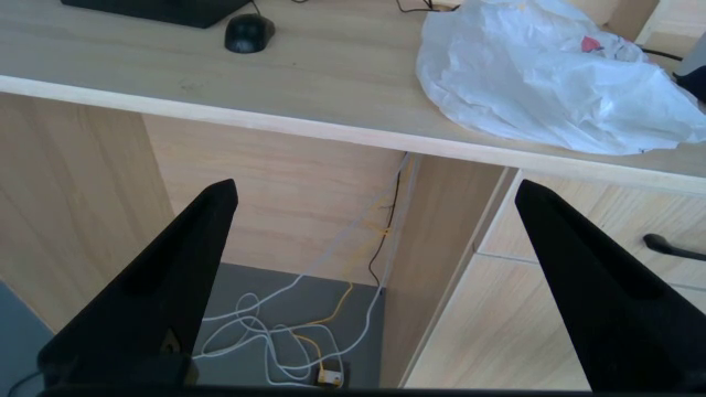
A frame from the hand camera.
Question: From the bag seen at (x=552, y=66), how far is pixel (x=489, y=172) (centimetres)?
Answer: about 16.5 centimetres

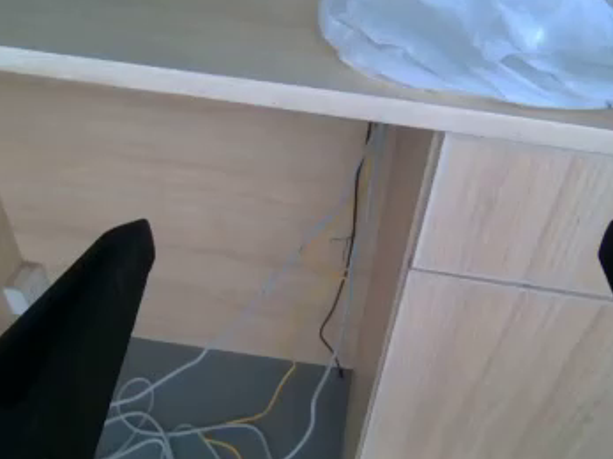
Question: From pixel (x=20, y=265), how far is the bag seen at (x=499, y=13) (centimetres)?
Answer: about 115.9 centimetres

